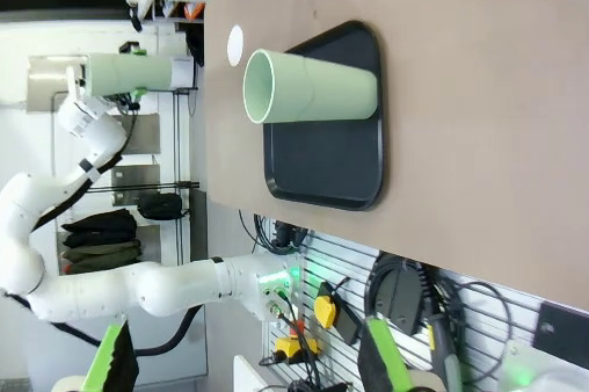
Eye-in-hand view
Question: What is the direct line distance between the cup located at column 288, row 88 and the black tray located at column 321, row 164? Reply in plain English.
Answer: I'd say 22.6 cm.

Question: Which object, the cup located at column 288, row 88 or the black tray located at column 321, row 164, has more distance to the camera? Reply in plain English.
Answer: The black tray, by depth.

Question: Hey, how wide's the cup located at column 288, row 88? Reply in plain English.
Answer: About 7.4 cm, judging by the image.

